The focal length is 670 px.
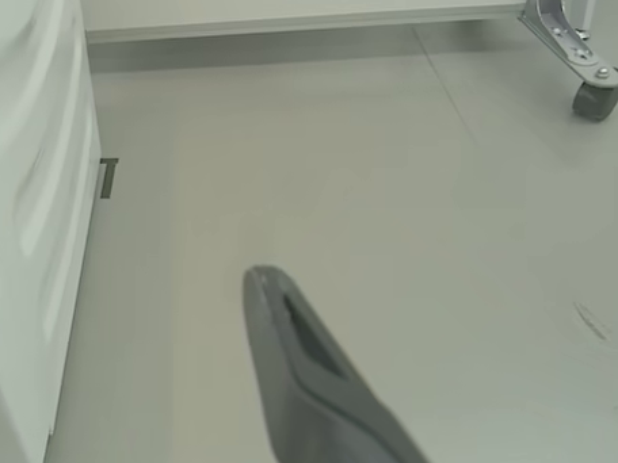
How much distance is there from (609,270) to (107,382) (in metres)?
0.507

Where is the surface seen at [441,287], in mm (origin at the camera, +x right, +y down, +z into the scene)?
(123, 57, 738)

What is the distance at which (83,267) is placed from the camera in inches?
28.45

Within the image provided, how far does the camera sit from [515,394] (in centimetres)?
63.7

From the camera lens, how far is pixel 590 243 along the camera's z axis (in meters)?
0.809

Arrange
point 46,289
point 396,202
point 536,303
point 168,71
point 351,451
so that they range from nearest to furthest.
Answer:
point 351,451 < point 46,289 < point 536,303 < point 396,202 < point 168,71

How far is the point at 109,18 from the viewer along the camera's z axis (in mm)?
1006

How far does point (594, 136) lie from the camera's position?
3.231 ft

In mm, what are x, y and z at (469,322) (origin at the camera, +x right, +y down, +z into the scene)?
(143, 88, 703)

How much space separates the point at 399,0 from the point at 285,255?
50.6 cm

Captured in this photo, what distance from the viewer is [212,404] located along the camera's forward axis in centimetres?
59.2

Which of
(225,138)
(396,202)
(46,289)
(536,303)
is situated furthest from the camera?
(225,138)

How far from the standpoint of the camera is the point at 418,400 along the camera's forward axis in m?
0.620

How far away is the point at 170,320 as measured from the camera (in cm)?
67.0

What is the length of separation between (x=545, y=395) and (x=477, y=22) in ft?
2.624

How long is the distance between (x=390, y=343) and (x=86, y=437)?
0.297 meters

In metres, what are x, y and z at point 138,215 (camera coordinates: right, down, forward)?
(-0.205, -0.022, 0.808)

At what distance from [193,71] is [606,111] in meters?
0.576

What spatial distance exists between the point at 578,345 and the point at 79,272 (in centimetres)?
48.2

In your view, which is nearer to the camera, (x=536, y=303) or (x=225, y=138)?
(x=536, y=303)

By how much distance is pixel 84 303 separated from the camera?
0.676 meters

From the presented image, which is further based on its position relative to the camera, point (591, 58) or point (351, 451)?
point (591, 58)
